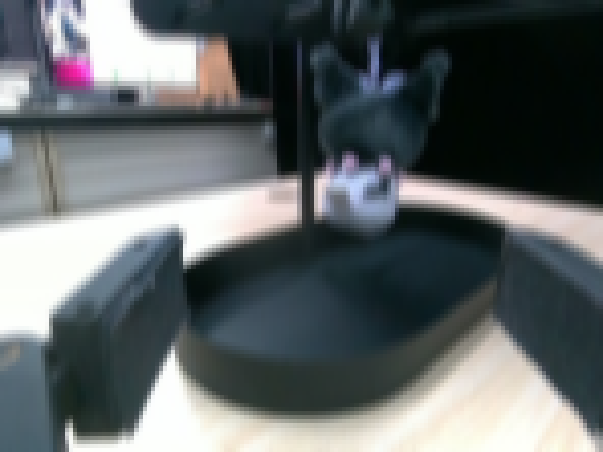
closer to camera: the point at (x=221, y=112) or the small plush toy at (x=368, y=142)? the small plush toy at (x=368, y=142)
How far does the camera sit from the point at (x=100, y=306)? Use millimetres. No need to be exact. 63 mm
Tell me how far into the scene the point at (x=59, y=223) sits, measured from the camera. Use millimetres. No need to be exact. 454 mm
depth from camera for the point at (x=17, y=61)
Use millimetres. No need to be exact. 1421 mm
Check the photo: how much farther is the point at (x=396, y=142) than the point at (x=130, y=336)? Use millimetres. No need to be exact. 224 mm
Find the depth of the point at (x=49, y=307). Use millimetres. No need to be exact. 271 mm
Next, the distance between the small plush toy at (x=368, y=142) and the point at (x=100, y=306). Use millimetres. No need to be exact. 251 mm
